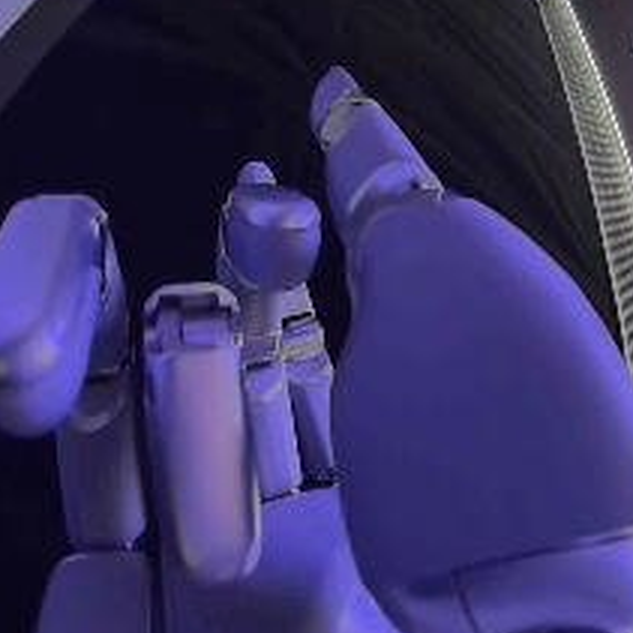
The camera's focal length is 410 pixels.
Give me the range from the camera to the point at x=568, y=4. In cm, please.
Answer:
194.0 cm, roughly.
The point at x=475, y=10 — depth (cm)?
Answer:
The point at x=475, y=10 sits about 156.5 cm away.
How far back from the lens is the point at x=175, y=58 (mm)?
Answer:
Depth: 733 mm.
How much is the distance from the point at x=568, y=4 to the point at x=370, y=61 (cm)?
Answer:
Just about 198.9 cm.
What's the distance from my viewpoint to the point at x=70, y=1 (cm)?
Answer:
29.7 cm.
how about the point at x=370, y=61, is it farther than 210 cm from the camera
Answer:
No.
